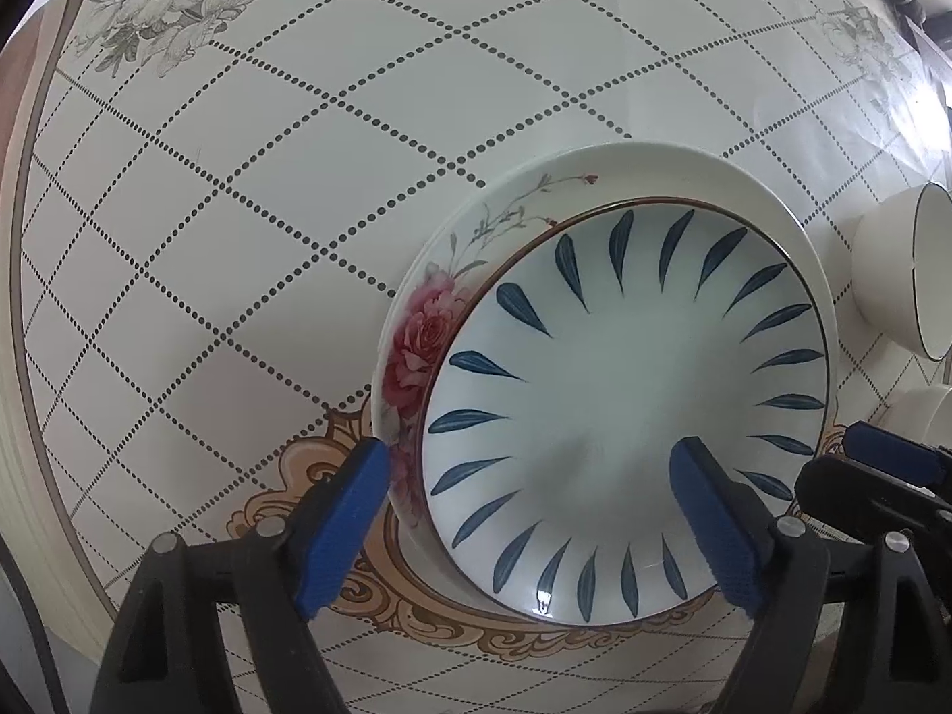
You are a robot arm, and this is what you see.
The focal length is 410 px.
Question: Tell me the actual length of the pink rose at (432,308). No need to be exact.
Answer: around 4 centimeters

